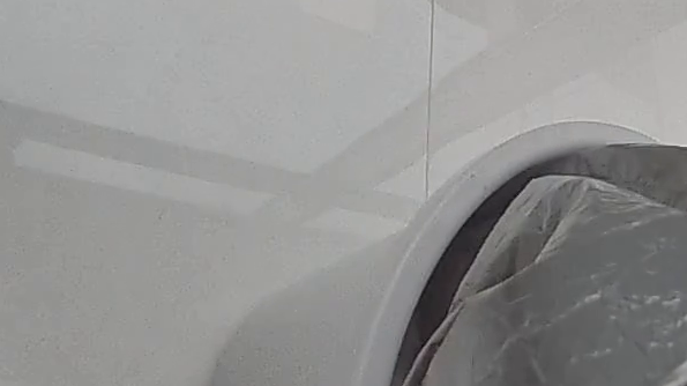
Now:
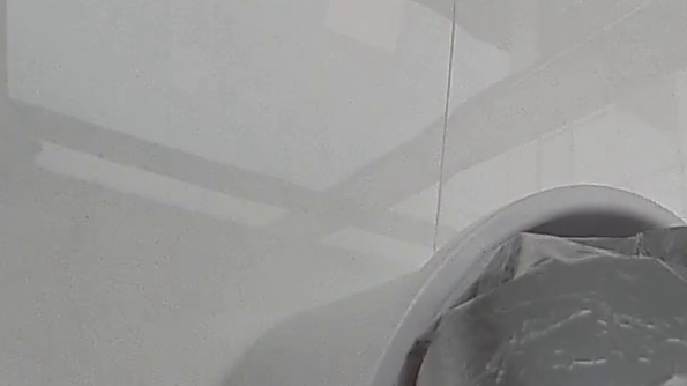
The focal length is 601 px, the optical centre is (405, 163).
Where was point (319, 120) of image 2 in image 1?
[299, 97]
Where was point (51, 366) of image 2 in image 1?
[41, 360]
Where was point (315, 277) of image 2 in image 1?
[304, 256]
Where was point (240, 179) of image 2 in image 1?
[223, 160]
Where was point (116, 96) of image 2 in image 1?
[92, 81]
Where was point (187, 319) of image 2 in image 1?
[176, 304]
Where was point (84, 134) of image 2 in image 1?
[62, 122]
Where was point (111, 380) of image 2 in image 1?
[102, 371]
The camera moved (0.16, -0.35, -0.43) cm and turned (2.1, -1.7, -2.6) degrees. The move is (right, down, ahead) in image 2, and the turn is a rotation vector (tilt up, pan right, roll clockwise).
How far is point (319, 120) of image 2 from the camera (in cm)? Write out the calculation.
In image 1: (299, 97)
Lens distortion: small
Without the rotation = (299, 97) rotated by (-2.1, 1.7, 2.6) degrees = (320, 115)
Disparity in y = 115 - 120 = -5 px, too small to triangulate
Depth ≈ 41.0 cm
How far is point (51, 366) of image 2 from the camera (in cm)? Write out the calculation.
In image 1: (41, 360)
Lens distortion: too large to triangulate
Depth ≈ 28.6 cm
